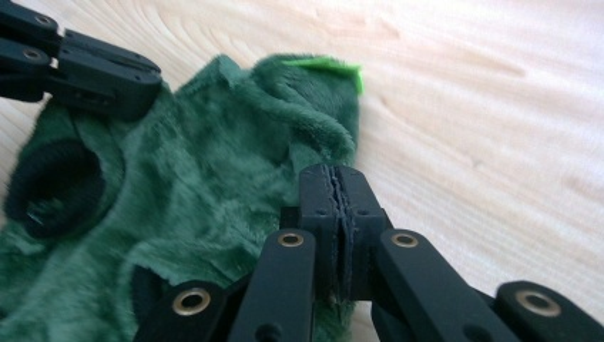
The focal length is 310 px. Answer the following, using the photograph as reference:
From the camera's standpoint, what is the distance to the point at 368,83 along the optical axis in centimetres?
17.5

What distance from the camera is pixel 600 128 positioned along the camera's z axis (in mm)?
140

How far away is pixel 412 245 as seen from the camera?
2.66 inches

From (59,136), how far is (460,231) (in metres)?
0.17

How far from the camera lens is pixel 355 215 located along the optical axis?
0.07 metres

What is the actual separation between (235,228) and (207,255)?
16 millimetres

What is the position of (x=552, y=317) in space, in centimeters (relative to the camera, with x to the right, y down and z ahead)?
(4.1, 2.4, 5.1)

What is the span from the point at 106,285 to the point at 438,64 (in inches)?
7.38

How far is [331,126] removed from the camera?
4.33 inches

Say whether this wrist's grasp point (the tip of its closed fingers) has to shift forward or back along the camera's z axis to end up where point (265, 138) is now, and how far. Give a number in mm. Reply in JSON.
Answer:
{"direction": "forward", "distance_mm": 26}

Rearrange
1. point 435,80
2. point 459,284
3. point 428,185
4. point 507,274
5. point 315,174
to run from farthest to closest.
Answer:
point 435,80 > point 428,185 > point 507,274 > point 315,174 > point 459,284

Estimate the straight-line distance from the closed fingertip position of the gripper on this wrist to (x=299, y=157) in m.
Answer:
0.02

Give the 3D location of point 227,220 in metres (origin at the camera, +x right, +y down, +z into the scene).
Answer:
(-0.030, 0.020, 0.123)

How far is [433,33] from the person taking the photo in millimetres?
186

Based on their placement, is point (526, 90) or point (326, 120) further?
point (526, 90)

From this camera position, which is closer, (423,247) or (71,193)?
(423,247)

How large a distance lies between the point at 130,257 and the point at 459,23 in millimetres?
211

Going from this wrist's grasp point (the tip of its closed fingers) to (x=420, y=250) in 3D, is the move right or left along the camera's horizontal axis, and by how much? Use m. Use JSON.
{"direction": "right", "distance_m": 0.017}

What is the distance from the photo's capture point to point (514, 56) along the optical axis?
0.17 m

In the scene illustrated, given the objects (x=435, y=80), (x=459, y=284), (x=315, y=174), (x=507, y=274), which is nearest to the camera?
(x=459, y=284)

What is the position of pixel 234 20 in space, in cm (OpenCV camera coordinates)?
(-4.9, -10.9, 22.3)

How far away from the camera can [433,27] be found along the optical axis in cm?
18.8

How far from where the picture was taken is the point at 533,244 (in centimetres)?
12.1

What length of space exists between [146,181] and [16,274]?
6.1cm

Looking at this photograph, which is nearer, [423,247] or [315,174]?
[423,247]

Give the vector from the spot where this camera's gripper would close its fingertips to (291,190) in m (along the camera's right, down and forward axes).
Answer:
(-0.013, 0.001, 0.008)
